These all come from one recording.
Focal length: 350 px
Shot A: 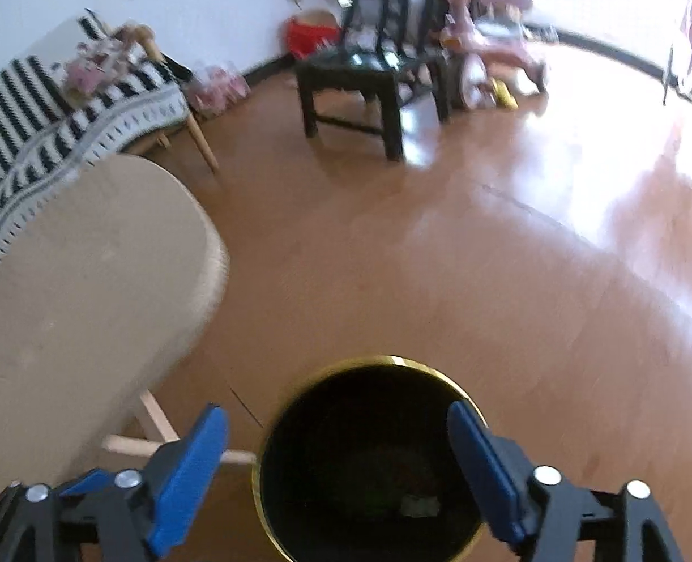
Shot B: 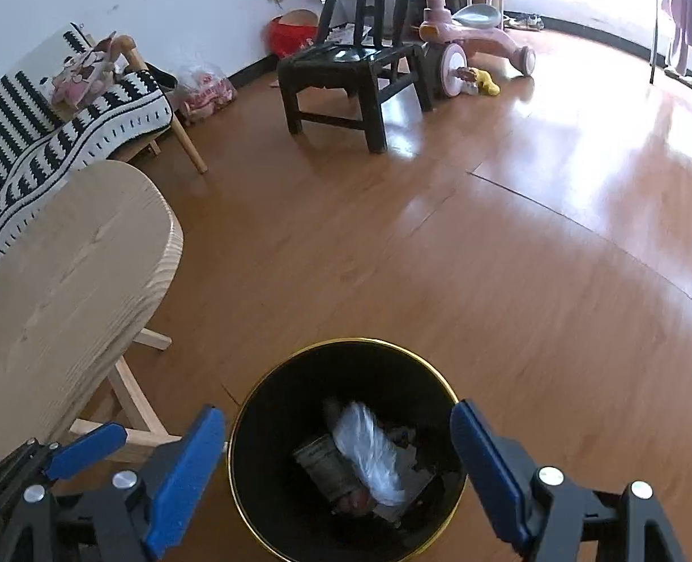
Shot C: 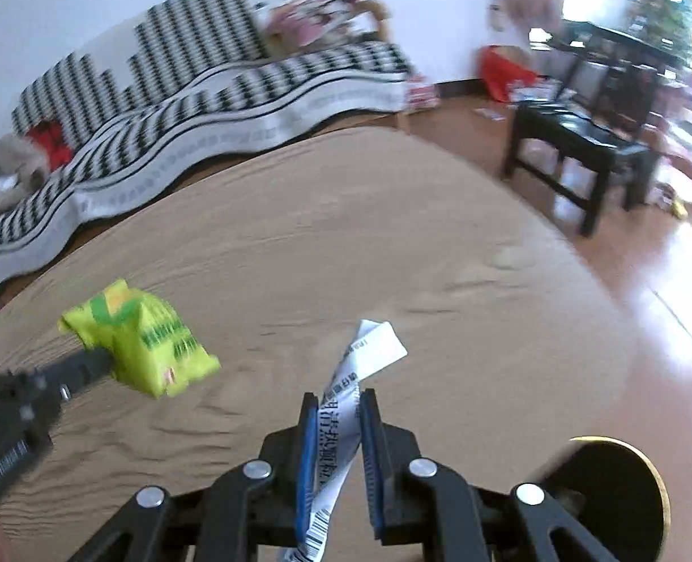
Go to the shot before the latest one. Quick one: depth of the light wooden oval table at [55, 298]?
Approx. 25.1 cm.
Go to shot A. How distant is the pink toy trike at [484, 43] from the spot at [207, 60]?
Approx. 140.8 cm.
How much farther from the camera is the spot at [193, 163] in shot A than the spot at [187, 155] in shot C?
45.1 cm.
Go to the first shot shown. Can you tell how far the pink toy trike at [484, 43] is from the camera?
Approx. 99.9 cm.
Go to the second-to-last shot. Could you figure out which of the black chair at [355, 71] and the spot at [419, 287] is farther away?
The black chair at [355, 71].
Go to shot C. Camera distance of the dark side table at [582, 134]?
Approx. 79.2 cm.
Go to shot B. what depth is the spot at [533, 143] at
Approx. 90.8 cm.
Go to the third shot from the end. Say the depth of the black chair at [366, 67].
Approx. 87.9 cm.
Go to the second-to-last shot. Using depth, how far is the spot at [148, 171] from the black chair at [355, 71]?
Approx. 111.4 cm.
